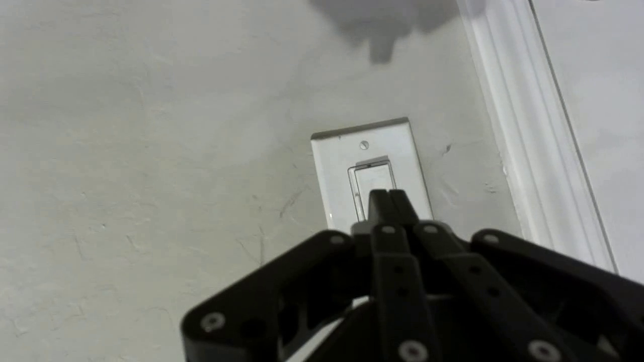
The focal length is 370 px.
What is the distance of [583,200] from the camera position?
28.9 centimetres

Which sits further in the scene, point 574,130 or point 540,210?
point 574,130

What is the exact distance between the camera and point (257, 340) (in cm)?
8.9

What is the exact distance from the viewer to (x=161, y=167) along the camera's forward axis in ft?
0.917

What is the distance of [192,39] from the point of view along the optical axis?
297 millimetres

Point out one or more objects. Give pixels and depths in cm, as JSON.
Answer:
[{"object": "switch", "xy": [374, 174], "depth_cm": 28.2}]

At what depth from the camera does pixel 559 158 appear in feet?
0.959

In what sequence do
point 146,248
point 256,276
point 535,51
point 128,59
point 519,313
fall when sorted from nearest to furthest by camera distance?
point 519,313 → point 256,276 → point 146,248 → point 128,59 → point 535,51

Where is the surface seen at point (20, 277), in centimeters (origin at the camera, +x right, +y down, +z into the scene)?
(-21.5, 6.8, 26.1)

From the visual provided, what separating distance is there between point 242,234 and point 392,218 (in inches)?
6.37

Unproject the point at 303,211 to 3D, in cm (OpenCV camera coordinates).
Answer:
(-1.6, 2.2, 27.8)

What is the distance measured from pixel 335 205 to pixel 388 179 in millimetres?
45

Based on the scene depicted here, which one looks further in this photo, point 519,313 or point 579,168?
point 579,168

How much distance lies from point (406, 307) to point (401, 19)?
0.287 meters

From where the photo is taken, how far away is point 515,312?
0.261ft

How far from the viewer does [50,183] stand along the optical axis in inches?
10.78

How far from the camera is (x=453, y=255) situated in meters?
0.106

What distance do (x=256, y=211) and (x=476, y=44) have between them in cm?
22.6
